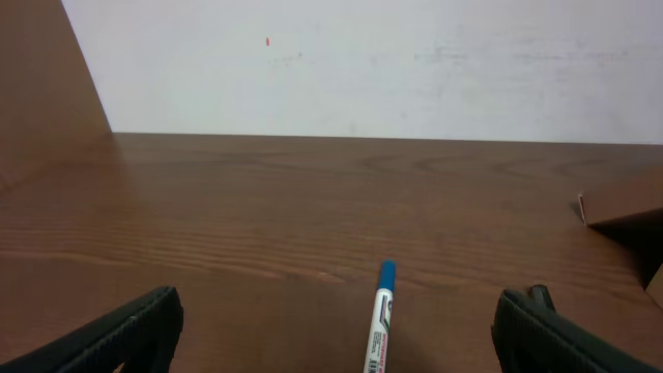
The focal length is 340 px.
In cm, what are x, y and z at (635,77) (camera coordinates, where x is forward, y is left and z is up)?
(51.7, -46.9, 17.1)

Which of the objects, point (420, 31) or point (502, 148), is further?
point (502, 148)

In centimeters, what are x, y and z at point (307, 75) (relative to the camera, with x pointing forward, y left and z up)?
(59.6, 4.7, 19.9)

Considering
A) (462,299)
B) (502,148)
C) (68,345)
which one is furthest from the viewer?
(502,148)

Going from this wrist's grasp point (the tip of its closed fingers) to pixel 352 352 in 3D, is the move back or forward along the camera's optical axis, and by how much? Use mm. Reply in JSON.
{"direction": "forward", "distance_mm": 169}

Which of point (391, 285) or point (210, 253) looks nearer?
point (391, 285)

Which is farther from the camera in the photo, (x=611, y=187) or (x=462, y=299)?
(x=611, y=187)

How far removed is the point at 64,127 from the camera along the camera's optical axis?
607 millimetres

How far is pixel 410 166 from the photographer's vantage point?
532mm

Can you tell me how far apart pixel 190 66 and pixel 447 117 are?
0.479 m

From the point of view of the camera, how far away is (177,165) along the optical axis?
0.574m

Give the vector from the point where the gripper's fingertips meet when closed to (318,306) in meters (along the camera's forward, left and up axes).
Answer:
(0.209, 0.013, -0.074)

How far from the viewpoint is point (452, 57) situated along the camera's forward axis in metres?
0.543

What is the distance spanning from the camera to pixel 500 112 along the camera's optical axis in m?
0.577

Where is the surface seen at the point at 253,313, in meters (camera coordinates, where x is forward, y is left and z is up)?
(0.301, 0.072, -0.113)

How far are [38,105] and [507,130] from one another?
0.802 m

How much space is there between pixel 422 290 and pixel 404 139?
361mm

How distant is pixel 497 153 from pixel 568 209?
166mm

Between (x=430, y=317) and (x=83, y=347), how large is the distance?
276mm

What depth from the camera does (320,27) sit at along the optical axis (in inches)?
21.70

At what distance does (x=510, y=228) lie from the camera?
389mm

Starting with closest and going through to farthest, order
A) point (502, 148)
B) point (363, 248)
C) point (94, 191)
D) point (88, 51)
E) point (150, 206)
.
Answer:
point (363, 248) → point (150, 206) → point (94, 191) → point (502, 148) → point (88, 51)

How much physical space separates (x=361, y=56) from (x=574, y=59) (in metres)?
0.332

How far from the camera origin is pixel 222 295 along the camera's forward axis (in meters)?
0.321

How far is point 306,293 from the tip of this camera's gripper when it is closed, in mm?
235

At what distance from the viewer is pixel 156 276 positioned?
0.346 m

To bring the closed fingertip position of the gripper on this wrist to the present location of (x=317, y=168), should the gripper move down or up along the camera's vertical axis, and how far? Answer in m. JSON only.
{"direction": "up", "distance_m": 0.064}
